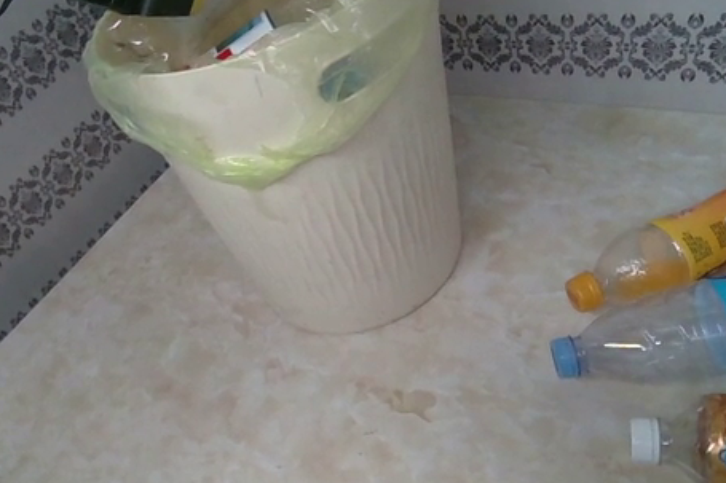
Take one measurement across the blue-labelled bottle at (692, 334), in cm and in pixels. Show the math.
True span ≈ 6.4 cm
Opposite edges: (684, 291), (700, 377)
Span in pixels = √((700 - 684)² + (377 - 291)²) = 87 px
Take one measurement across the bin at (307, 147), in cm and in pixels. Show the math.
True span ≈ 23.9 cm
Opposite edges: (141, 140), (449, 124)
Span in pixels = √((449 - 141)² + (140 - 124)²) = 308 px
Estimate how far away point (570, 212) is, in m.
0.61
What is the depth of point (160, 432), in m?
0.60
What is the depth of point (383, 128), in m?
0.43
